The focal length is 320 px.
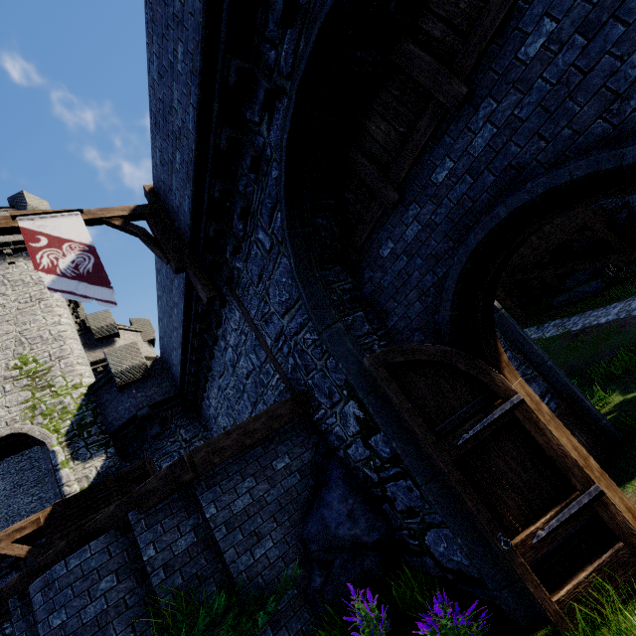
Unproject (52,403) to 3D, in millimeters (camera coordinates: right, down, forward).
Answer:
(-11684, 3778, 13977)

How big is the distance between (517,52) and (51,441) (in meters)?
18.1

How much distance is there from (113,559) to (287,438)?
128 inches

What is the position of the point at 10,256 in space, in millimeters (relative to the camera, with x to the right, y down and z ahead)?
(-16231, -3225, 16781)

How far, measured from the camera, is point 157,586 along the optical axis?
4.73 metres

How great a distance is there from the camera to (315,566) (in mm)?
5227

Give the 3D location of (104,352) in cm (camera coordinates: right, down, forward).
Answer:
(-954, 153, 1423)

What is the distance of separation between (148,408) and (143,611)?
10284mm

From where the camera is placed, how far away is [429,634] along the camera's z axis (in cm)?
390

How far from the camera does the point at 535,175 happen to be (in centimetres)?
330

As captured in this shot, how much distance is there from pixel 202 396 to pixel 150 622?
9.20 m

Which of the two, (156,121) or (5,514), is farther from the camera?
(5,514)

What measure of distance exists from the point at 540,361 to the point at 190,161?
813 centimetres

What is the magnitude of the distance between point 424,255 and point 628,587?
4.23 meters

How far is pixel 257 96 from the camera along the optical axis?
4641mm

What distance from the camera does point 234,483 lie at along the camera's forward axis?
5.58 metres

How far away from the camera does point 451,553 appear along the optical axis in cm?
456

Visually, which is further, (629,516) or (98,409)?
(98,409)

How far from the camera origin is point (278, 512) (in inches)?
219

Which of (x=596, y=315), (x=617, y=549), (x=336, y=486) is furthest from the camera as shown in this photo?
(x=596, y=315)

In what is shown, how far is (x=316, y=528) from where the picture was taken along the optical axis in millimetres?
5406

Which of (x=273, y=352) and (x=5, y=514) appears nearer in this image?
(x=273, y=352)

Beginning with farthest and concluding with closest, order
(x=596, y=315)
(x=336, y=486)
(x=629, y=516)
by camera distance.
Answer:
(x=596, y=315) → (x=336, y=486) → (x=629, y=516)
